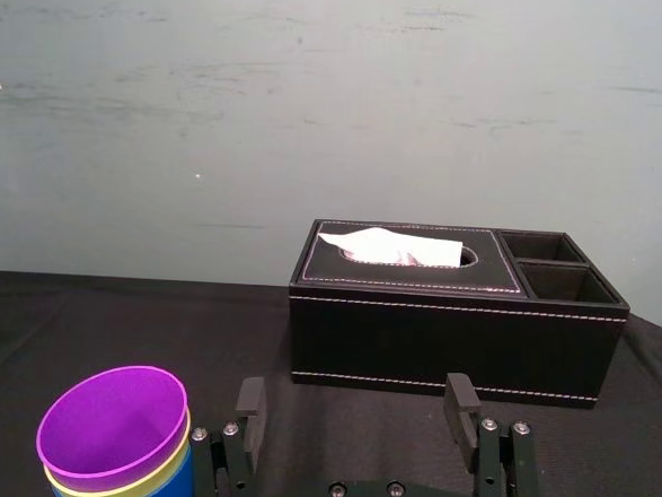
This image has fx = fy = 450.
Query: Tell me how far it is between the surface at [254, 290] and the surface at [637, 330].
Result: 15.4 in
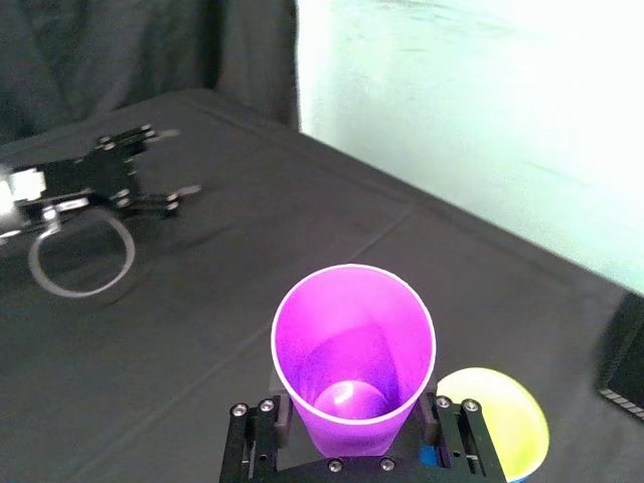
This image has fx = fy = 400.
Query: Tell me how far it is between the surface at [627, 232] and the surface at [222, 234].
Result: 24.8 in
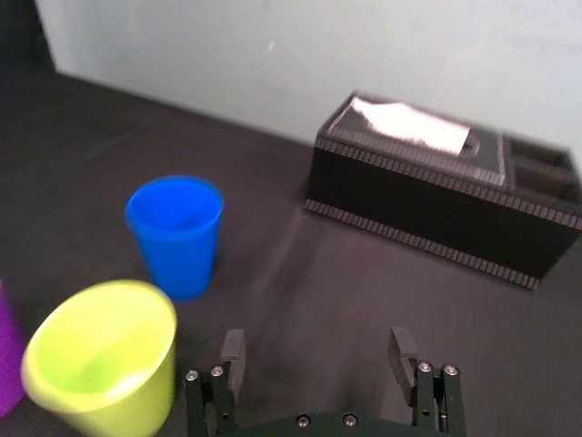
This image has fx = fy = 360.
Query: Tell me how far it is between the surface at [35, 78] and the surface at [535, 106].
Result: 32.5 in
